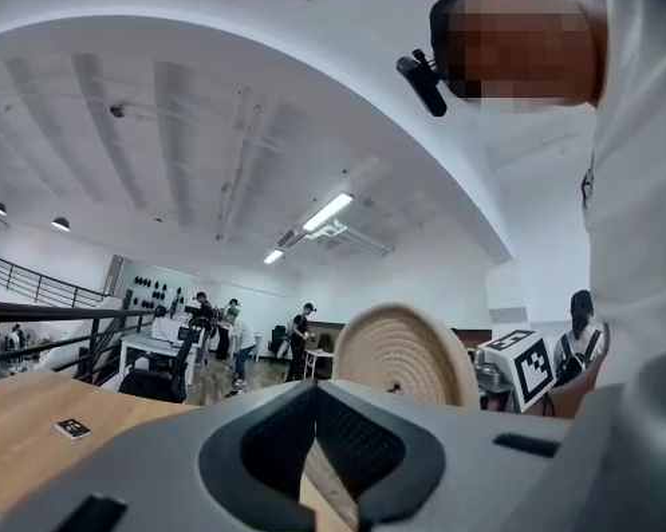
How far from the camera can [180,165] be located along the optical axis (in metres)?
2.852

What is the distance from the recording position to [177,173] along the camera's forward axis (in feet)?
10.158

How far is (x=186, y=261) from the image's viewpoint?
4.940m

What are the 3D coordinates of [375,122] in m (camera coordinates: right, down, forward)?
(0.209, -0.666, 0.845)

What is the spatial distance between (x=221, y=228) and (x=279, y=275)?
2127 millimetres

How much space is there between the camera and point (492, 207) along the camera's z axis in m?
1.596

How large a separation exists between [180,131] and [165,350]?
3017 mm

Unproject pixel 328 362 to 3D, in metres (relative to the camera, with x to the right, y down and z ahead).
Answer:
(-0.062, 2.217, 4.348)

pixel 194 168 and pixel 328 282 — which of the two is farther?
pixel 328 282

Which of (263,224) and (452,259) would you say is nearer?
(452,259)

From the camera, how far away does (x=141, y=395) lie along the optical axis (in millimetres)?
982

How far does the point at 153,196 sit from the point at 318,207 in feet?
13.695

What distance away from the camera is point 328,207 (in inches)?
108.75

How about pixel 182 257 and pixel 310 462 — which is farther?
pixel 182 257

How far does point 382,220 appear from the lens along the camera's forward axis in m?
3.457

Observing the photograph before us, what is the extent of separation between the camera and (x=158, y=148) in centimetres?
248.8

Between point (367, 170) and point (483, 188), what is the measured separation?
56.87 inches
